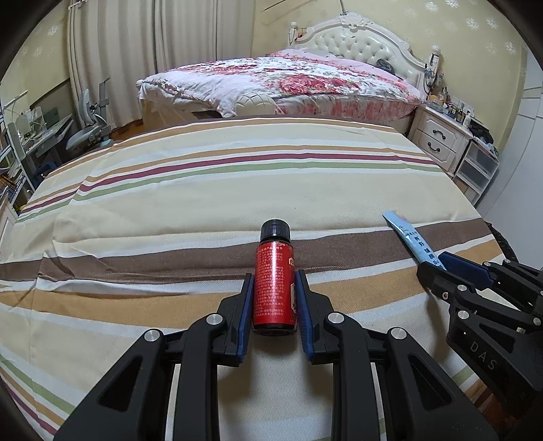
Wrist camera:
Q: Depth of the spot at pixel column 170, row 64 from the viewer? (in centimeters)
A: about 168.5 cm
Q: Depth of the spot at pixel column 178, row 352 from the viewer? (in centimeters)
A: about 6.1 cm
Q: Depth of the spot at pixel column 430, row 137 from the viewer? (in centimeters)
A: about 123.6 cm
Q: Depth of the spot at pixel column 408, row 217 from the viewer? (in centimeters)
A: about 17.2 cm
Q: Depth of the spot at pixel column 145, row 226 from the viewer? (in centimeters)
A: about 15.4 cm
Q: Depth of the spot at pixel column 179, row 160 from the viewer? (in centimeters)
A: about 22.1 cm
